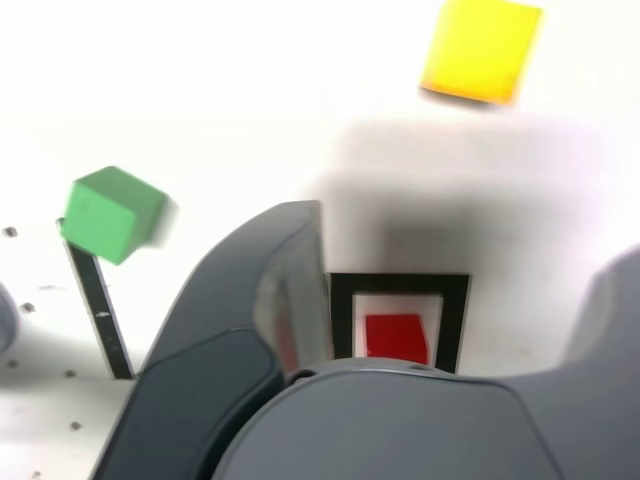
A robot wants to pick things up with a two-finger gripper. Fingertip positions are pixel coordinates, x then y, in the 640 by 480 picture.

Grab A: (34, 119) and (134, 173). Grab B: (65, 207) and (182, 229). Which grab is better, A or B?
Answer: B

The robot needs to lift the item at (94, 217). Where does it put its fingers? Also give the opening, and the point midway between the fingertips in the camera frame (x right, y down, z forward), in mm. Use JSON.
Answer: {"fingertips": [[58, 204], [187, 233]], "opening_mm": 88, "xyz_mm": [-128, -14, 257]}

